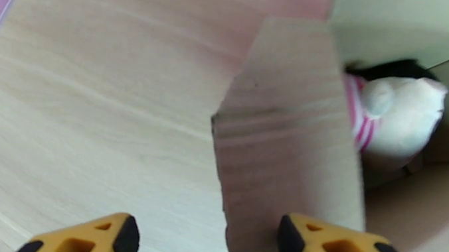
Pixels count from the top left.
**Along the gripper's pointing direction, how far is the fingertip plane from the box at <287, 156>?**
2.8 centimetres from the fingertips.

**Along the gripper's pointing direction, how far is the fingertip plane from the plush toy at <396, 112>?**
9.4 centimetres from the fingertips.

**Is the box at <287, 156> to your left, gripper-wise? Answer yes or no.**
no

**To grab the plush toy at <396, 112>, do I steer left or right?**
My answer: right.

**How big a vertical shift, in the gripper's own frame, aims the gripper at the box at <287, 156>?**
Move 0.8 centimetres up.

